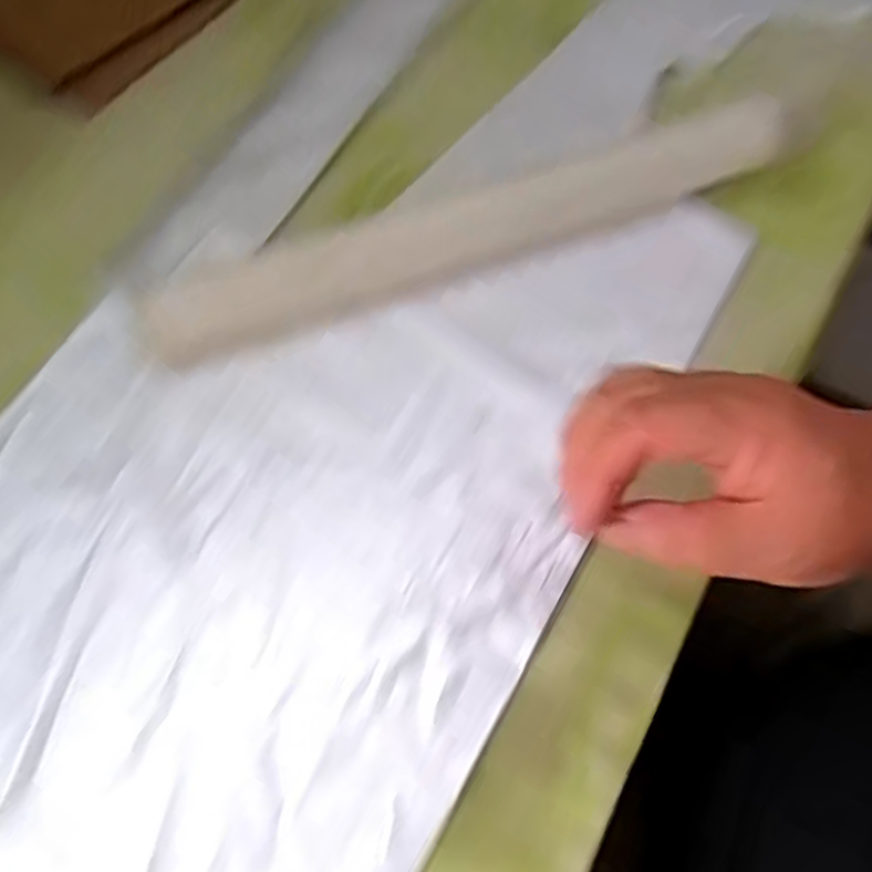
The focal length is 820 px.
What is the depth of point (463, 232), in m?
0.43
